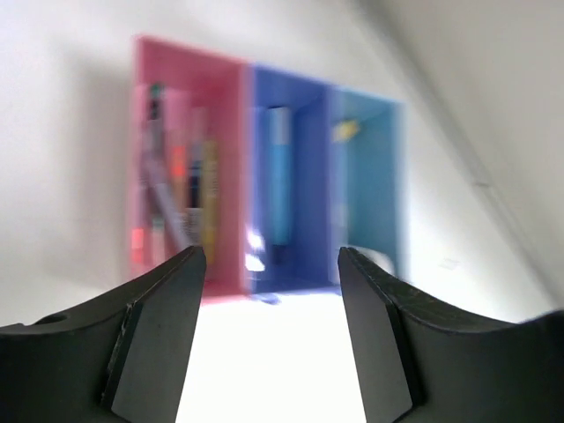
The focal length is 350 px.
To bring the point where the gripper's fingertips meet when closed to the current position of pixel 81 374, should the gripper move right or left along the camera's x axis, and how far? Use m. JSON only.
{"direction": "left", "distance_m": 0.030}

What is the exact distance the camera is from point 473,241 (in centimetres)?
47.7

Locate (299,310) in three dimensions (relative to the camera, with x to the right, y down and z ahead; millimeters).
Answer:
(14, 91, 335)

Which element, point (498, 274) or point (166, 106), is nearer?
point (166, 106)

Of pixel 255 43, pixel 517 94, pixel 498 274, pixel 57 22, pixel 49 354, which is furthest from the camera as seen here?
pixel 498 274

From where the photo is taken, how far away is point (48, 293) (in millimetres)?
239

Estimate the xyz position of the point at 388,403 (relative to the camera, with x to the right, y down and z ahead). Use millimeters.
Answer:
(25, 44, 81)

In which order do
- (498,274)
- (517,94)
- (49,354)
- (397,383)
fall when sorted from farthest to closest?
1. (498,274)
2. (517,94)
3. (397,383)
4. (49,354)

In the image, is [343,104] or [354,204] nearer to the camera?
[343,104]

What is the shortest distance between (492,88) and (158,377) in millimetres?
471

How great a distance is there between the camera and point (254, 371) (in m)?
0.308

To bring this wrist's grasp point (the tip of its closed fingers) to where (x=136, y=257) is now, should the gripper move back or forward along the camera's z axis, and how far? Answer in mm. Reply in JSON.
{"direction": "forward", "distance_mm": 114}

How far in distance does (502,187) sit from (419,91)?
0.652 ft

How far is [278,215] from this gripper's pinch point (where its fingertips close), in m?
0.170

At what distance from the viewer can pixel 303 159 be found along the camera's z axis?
31.3cm

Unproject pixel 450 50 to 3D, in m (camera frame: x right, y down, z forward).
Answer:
(0.201, -0.201, 0.413)

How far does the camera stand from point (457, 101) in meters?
0.455

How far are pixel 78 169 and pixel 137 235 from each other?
0.209 ft

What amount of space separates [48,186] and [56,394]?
23.2cm

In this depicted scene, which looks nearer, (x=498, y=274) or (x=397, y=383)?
(x=397, y=383)

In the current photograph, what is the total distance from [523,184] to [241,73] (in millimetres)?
440

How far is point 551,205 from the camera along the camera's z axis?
0.476 m

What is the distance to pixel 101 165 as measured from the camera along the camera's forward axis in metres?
0.260

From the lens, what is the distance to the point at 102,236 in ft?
0.844

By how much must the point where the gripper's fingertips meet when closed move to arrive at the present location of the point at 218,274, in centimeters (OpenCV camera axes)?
(-4.7, 3.0, 12.8)

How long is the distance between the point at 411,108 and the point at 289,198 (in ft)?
0.744

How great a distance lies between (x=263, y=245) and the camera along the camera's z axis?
1.038 ft
